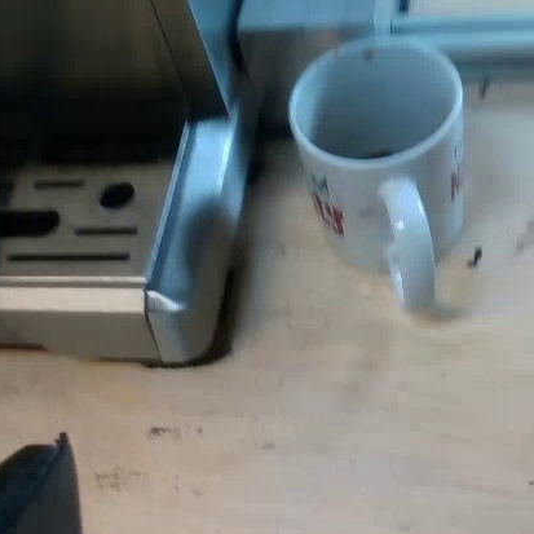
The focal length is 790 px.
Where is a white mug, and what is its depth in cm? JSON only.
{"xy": [376, 123], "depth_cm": 43.5}
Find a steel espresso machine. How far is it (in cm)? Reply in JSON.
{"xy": [75, 124], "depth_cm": 46.0}
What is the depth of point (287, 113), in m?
0.49
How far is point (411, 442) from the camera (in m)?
0.39
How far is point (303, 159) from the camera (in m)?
0.39
